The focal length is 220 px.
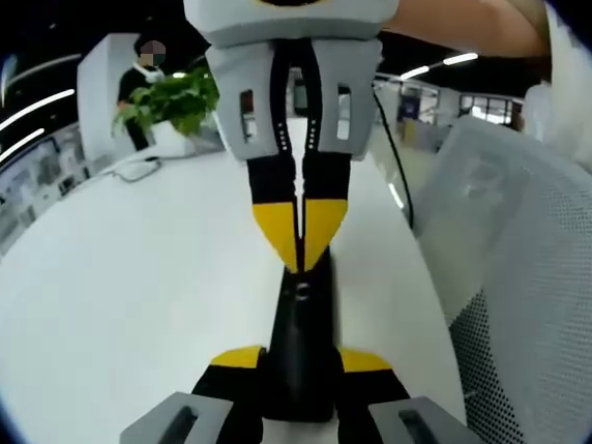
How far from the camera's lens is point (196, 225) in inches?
10.13

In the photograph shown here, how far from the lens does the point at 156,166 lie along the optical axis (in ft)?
1.855

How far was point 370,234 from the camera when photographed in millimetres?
229

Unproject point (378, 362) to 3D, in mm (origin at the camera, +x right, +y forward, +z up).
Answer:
(36, 77, -61)

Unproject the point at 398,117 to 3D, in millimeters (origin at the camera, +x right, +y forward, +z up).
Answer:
(2209, 4009, 2321)

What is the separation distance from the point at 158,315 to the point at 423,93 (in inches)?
215.07

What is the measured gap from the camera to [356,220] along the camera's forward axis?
253 millimetres

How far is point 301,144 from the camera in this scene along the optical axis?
61.7 centimetres

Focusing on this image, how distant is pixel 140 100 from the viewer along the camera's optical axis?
564mm

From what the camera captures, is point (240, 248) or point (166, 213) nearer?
point (240, 248)

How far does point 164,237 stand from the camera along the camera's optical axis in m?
0.237

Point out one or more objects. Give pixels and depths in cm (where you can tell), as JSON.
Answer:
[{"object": "black remote", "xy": [301, 328], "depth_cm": 12.3}, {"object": "green plant", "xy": [172, 100], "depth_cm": 47.3}, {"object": "person", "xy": [146, 69]}, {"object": "black cable", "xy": [401, 167]}, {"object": "white table", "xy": [115, 282]}]

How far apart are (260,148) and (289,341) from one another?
0.107 m

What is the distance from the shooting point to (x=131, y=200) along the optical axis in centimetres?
35.6

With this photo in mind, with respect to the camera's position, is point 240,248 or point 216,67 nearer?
point 216,67

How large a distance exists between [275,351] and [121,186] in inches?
23.76

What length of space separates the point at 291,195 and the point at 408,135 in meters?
4.709

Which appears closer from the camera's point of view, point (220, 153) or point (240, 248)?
point (240, 248)
